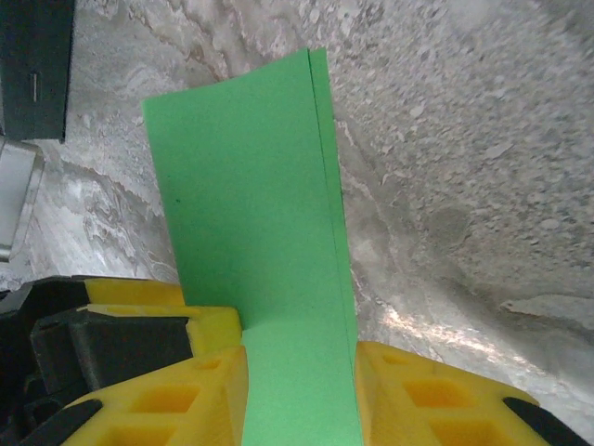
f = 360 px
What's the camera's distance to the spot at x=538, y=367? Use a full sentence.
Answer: The spot at x=538, y=367 has a depth from the camera of 0.091 meters.
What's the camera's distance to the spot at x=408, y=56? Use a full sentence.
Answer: The spot at x=408, y=56 has a depth from the camera of 0.095 meters.
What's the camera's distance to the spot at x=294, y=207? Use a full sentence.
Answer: The spot at x=294, y=207 has a depth from the camera of 0.134 meters.
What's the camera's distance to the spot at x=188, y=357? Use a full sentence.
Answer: The spot at x=188, y=357 has a depth from the camera of 0.129 meters.
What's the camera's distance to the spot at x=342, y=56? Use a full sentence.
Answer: The spot at x=342, y=56 has a depth from the camera of 0.108 meters.
